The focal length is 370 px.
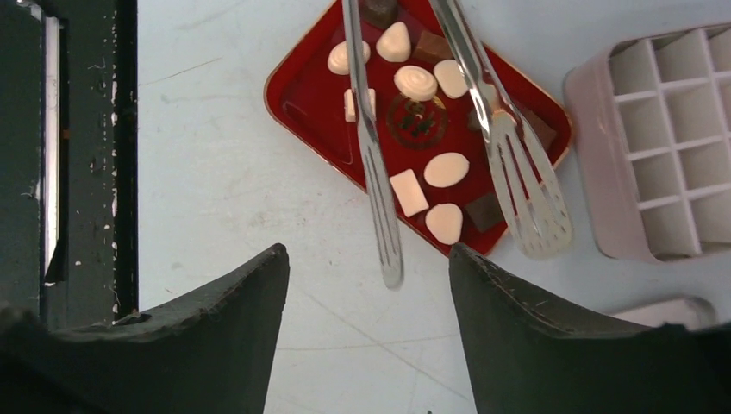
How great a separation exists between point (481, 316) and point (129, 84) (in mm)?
366

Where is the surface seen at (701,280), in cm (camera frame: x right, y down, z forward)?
(31.2, 6.9, 34.4)

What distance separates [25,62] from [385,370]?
16.24 inches

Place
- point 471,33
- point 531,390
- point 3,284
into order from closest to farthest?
point 531,390 < point 471,33 < point 3,284

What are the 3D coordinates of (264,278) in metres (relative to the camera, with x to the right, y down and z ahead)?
(-0.032, 0.021, 0.112)

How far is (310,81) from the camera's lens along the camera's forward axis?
333 millimetres

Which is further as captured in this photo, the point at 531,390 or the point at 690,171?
the point at 690,171

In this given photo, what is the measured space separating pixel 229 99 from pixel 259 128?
37mm

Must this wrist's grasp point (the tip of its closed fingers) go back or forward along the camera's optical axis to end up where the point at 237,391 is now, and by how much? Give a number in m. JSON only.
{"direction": "back", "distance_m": 0.060}

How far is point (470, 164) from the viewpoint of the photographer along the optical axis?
33.5 cm

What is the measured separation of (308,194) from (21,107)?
25.7cm

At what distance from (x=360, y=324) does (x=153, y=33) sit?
32.0 cm

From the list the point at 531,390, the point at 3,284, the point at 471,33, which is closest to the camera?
the point at 531,390

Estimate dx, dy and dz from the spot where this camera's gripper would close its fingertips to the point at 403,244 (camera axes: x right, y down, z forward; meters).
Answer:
(0.032, 0.015, 0.183)

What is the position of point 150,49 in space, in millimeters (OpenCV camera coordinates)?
(-196, -142, 329)

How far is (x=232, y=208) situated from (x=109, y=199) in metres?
0.10

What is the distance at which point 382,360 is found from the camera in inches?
12.89

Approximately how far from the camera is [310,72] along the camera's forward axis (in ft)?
1.09

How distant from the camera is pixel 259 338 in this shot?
0.350 ft

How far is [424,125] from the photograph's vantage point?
334mm

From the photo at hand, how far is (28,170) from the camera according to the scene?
1.030ft

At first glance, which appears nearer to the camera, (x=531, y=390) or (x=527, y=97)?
(x=531, y=390)

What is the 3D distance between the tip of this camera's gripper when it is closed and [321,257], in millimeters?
186

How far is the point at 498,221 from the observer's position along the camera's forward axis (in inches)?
12.50

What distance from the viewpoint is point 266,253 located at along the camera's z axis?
133mm

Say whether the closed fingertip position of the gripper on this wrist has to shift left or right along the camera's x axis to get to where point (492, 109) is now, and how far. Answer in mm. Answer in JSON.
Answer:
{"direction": "right", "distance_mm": 58}

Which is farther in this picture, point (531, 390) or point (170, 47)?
point (170, 47)
